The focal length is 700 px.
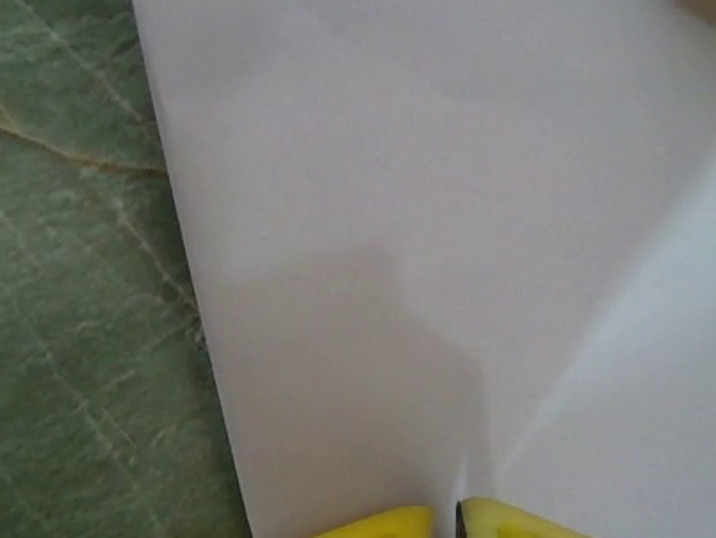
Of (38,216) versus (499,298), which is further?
(499,298)

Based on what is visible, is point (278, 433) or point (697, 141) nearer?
point (278, 433)

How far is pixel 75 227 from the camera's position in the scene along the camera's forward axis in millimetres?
86

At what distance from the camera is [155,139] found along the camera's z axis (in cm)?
9.1

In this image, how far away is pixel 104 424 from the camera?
8.4 cm

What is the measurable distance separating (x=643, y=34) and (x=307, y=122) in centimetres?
6.2

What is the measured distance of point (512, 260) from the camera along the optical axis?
10.7cm

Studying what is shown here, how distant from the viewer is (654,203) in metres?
0.118

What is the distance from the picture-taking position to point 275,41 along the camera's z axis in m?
0.096

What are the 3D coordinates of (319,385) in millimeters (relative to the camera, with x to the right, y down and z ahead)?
(-5, 15, 93)

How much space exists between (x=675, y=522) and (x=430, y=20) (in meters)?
0.091

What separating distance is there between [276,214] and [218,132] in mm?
13

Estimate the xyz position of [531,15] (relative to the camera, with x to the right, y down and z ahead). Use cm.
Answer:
(2.8, -4.1, 11.1)

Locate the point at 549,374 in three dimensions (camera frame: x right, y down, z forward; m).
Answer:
(0.030, 0.017, 0.107)

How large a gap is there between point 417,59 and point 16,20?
0.170 ft

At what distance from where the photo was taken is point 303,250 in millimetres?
95

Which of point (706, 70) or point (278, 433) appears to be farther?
point (706, 70)

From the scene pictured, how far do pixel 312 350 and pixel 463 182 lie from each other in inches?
1.35

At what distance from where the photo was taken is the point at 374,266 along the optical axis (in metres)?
0.098

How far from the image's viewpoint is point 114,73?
9.1cm
